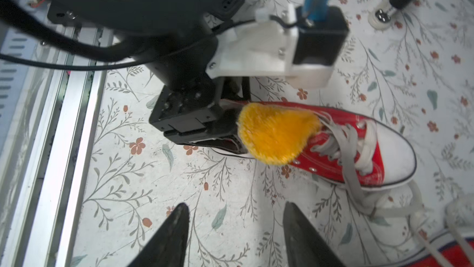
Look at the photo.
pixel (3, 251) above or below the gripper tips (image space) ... below
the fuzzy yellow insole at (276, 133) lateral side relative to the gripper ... right
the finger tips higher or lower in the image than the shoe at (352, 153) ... lower
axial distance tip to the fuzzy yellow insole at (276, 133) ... 2 inches
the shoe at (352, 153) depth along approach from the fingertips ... 3 inches
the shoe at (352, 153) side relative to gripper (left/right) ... right
